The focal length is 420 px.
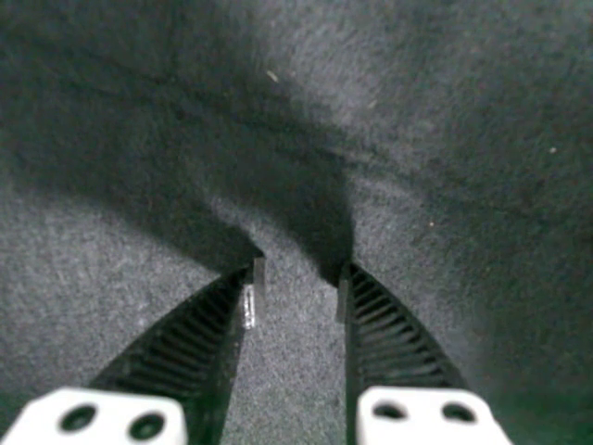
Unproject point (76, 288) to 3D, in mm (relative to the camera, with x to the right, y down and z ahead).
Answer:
(-71, 22, 135)

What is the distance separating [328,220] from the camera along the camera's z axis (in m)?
0.130

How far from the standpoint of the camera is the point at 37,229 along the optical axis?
0.130 meters

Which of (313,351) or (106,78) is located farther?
(313,351)

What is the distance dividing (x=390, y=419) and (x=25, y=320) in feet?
0.411

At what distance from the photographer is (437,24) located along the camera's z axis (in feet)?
0.344

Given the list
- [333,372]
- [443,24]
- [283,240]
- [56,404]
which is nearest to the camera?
[56,404]

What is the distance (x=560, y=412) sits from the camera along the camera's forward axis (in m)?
0.162

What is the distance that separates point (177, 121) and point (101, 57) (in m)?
0.024

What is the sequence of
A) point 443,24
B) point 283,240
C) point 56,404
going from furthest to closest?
point 283,240, point 443,24, point 56,404

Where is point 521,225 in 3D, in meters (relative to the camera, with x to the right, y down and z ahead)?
(0.069, 0.001, 0.130)

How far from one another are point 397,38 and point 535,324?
10.5cm

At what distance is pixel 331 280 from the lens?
0.140 meters

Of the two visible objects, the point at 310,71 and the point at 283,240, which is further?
the point at 283,240

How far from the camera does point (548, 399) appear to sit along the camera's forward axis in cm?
15.8

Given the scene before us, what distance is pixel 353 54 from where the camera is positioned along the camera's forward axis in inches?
4.28

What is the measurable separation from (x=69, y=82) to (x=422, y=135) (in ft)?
0.319

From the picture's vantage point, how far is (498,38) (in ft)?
0.349

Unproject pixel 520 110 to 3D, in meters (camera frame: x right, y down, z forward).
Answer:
(0.061, -0.030, 0.115)

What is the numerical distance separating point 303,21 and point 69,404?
9.7cm

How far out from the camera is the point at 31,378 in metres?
0.148

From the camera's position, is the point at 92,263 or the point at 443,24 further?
the point at 92,263

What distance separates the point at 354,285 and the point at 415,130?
4.7 centimetres
